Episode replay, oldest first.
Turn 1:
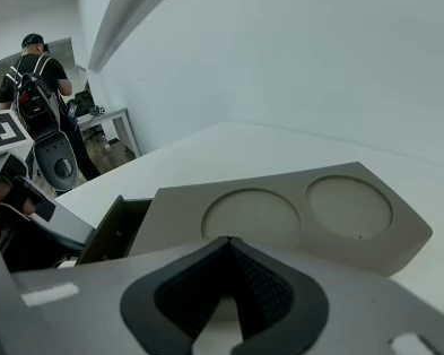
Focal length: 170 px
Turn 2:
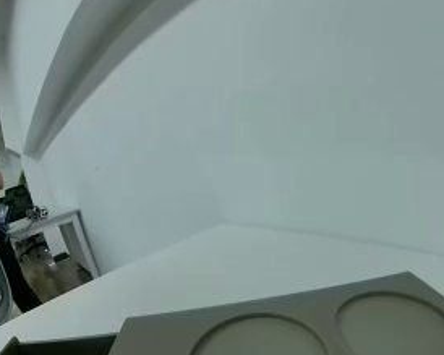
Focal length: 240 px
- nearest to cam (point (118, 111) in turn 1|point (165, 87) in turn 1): Point (165, 87) in turn 1
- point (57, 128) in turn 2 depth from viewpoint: 1662 mm
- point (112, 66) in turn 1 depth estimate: 1412 mm
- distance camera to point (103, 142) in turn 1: 3140 mm
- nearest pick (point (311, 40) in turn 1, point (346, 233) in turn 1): Point (346, 233) in turn 1
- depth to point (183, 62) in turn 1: 614 mm
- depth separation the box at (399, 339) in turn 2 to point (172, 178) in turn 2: 654 mm
